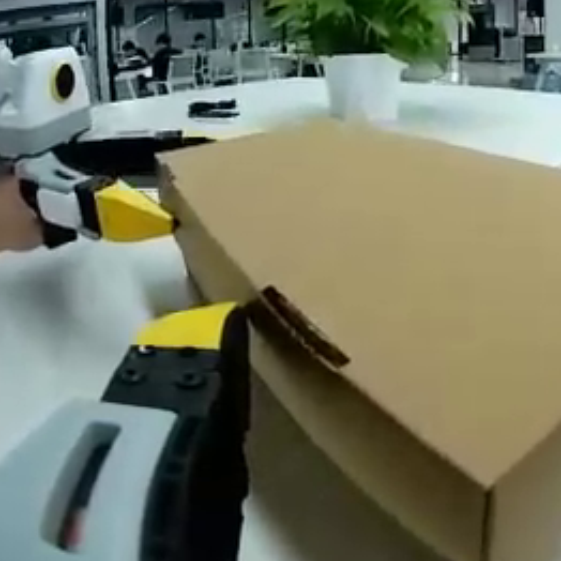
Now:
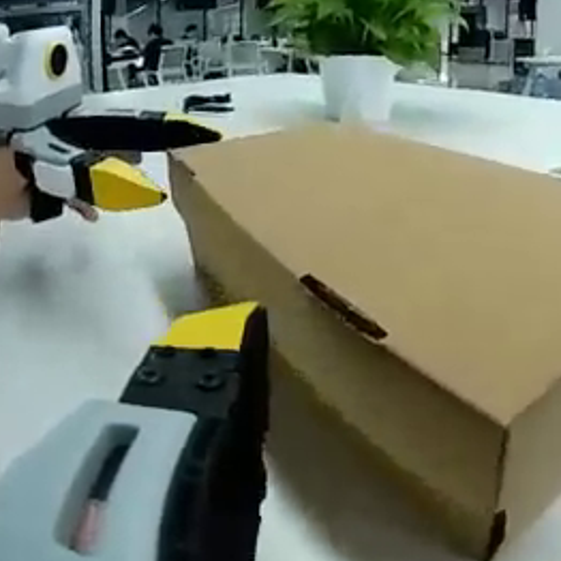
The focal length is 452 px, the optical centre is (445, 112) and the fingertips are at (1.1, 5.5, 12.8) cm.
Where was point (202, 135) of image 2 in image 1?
[193, 140]
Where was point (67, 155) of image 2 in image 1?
[72, 181]
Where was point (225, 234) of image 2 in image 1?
[201, 245]
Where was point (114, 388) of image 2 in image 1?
[97, 389]
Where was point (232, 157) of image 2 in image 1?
[219, 159]
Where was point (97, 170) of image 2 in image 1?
[103, 196]
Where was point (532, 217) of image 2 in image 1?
[544, 216]
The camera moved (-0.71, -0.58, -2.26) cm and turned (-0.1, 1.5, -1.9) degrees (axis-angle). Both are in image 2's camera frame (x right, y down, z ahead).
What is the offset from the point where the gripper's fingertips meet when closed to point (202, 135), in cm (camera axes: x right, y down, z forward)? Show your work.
In image 1: (193, 140)
Lens distortion: too large to triangulate
Depth ≈ 29.7 cm
Right of the camera ≈ -17.9 cm
Down from the camera ≈ 1.7 cm
Offset = (right, down, depth) − fingertips = (-17.9, 1.7, 29.7) − (1.1, 5.5, 12.8) = (-19.0, -3.8, 16.9) cm
Between the fingers? no
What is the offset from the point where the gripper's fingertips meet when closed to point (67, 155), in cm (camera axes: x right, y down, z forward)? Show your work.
In image 1: (72, 181)
Lens distortion: too large to triangulate
Depth ≈ 20.5 cm
Right of the camera ≈ -23.4 cm
Down from the camera ≈ 2.7 cm
Offset = (right, down, depth) − fingertips = (-23.4, 2.7, 20.5) − (1.1, 5.5, 12.8) = (-24.5, -2.8, 7.7) cm
Between the fingers? no
